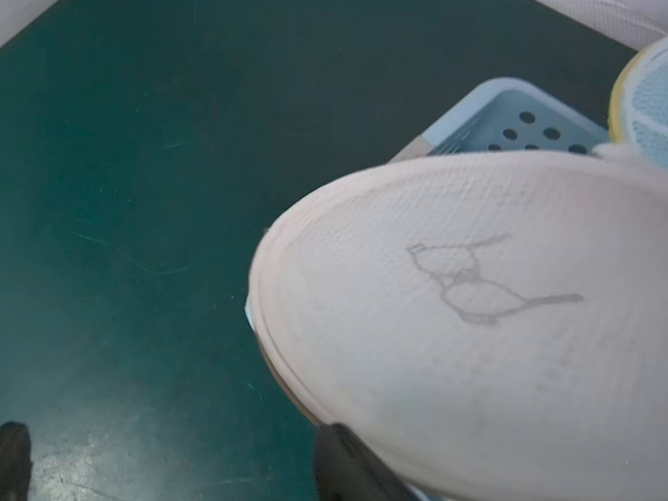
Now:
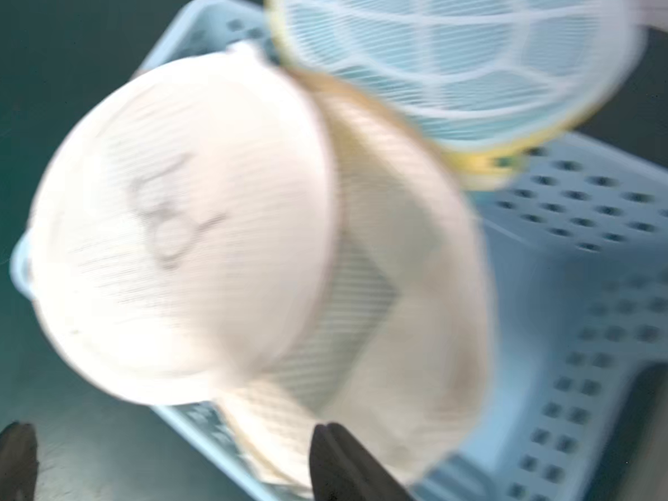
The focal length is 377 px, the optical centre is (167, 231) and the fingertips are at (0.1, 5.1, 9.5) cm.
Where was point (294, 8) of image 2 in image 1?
[640, 128]
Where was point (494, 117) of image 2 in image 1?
out of view
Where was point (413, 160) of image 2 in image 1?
out of view
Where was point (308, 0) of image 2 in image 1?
[654, 123]
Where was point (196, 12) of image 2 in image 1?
[493, 94]
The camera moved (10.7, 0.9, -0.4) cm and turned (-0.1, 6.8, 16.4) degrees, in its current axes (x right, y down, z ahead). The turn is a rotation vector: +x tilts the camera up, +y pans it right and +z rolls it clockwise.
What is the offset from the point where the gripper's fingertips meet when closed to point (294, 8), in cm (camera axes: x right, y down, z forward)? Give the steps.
Same point in image 1: (640, 128)
Lens distortion: small
Corrected for the turn = (640, 128) rotated by (0.1, -6.8, -16.4) degrees = (500, 31)
Disparity in x = 500 - 294 = 206 px
Pixels from centre = 500 - 167 = 333 px
Depth = (focal length * move right - pixels from centre * move ahead) / disparity = (377 * 10.7 - 333 * (-0.4)) / 206 = (4033.9 - (-133.2)) / 206 = 4167.1 / 206 = 20.2 cm
Right of the camera: about 6.8 cm
Down from the camera: about -11.1 cm
Offset = (right, down, depth) - fingertips = (6.8, -11.1, 20.2) - (0.1, 5.1, 9.5) = (6.7, -16.2, 10.7) cm
Would closing now pinch that exact spot? no
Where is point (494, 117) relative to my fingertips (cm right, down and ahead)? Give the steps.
Same point in image 1: out of view, so can't triangulate
Depth by eye: about 17.4 cm
Right of the camera: about 15.1 cm
Down from the camera: about -4.9 cm
Offset = (right, down, depth) - fingertips = (15.1, -4.9, 17.4) - (0.1, 5.1, 9.5) = (15.0, -10.0, 7.9) cm
Would closing now pinch that exact spot? no
